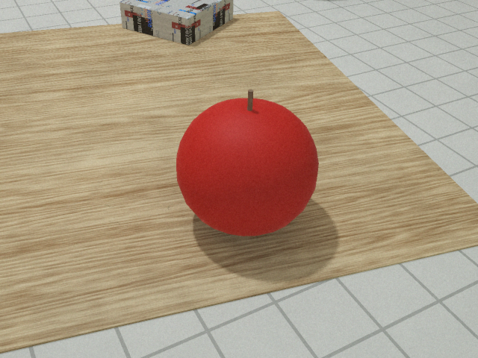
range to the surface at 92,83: 16.1 inches
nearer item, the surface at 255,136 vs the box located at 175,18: the surface at 255,136
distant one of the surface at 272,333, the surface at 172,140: the surface at 172,140
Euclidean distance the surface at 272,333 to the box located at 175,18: 12.7 inches
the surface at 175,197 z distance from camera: 11.8 inches
